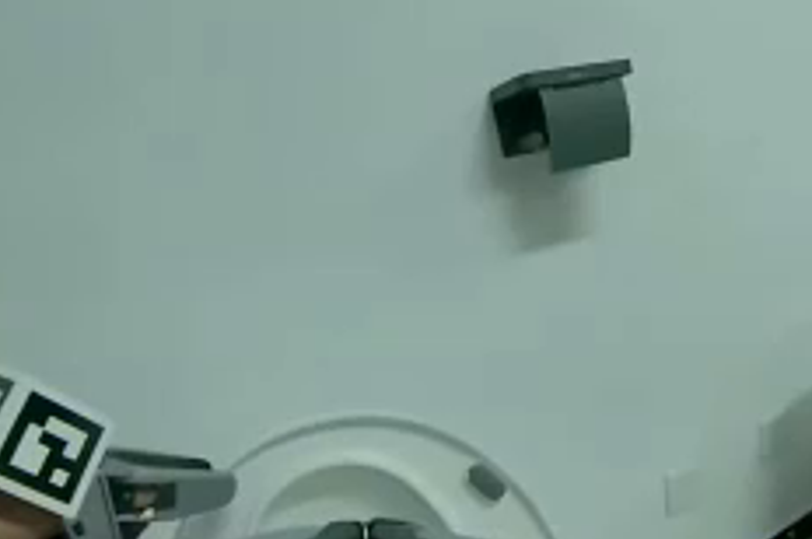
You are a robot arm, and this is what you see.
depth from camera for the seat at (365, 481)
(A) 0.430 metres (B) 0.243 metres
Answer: A
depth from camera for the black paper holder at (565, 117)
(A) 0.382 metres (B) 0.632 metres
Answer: B
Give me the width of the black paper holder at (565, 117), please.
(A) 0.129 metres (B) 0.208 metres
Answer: A
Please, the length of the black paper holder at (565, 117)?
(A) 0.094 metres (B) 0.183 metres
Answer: B
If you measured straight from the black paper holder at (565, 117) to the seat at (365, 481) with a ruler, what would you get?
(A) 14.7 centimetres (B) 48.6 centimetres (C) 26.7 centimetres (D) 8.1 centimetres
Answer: B
